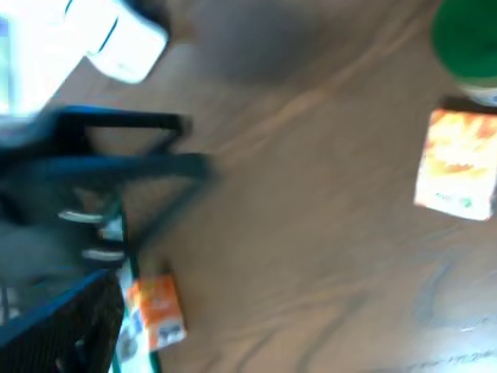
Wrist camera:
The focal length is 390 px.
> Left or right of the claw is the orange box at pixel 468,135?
Right
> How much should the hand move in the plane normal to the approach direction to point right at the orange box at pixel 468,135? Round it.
4 inches to the right, 1 inch down
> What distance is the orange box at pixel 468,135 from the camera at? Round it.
11 inches
